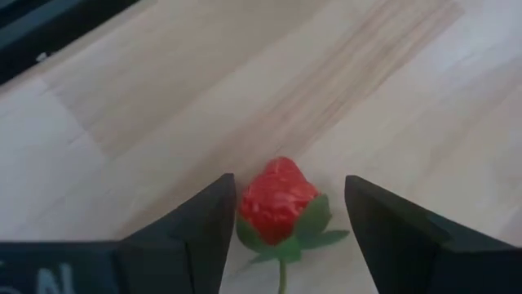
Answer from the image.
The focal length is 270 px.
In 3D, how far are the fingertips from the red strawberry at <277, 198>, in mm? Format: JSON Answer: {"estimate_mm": 15}
